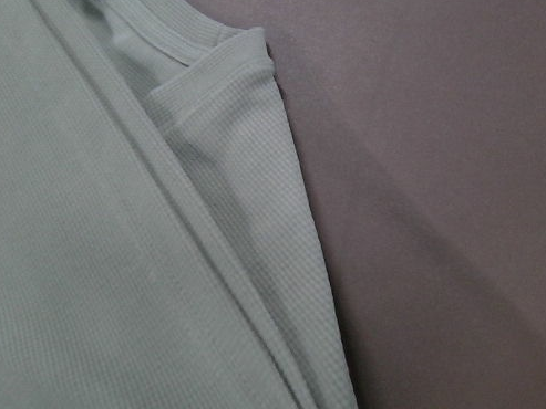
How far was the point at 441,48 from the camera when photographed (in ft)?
0.688

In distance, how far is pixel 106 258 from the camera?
215 millimetres

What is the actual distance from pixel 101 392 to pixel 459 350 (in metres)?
0.135

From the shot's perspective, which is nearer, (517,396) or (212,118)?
(517,396)

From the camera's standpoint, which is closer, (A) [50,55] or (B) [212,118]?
(B) [212,118]

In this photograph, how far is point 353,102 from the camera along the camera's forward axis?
0.701ft

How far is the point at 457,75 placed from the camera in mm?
206

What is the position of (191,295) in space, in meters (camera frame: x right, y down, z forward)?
(-0.031, 0.035, 0.195)

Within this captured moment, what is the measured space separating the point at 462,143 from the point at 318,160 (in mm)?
57

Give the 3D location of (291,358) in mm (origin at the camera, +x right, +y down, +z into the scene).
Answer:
(6, 52, 172)

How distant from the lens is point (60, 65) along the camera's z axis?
24.6cm

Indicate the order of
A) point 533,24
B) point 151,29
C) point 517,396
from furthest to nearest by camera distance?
point 151,29 > point 533,24 > point 517,396

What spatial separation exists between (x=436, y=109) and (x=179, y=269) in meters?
0.120

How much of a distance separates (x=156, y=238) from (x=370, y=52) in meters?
0.118

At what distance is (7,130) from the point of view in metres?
0.246

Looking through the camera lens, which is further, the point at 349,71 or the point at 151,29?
the point at 151,29

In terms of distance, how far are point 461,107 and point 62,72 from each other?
0.180 metres

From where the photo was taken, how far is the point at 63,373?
20.4 cm

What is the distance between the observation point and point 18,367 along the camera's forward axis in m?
0.213

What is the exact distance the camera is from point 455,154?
20.0 centimetres

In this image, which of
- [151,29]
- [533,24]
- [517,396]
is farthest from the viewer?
[151,29]

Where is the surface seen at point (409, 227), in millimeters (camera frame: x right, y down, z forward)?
(53, 9, 198)

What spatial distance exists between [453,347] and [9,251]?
0.628ft
